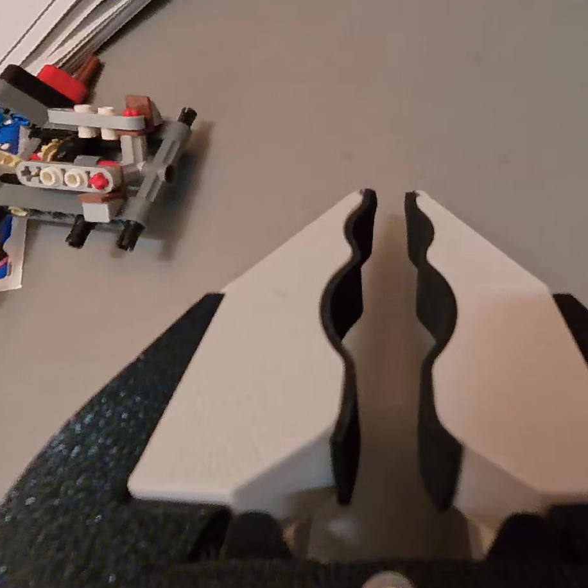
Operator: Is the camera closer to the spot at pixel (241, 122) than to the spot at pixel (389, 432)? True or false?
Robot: False
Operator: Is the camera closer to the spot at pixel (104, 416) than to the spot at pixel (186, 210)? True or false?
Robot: True
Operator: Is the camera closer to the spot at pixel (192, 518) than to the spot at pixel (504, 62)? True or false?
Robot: True
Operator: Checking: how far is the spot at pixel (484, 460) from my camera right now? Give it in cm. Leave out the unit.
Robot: 6.6
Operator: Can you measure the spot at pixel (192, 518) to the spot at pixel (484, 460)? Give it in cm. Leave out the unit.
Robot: 3.7
